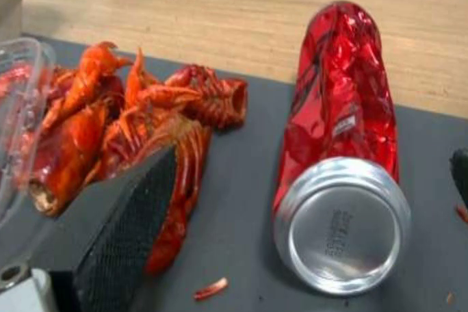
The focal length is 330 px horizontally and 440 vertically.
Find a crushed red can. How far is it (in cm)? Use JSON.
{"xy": [339, 206], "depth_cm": 12.1}
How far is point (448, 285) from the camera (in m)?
0.153
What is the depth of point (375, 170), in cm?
12.1
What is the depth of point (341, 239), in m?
0.126
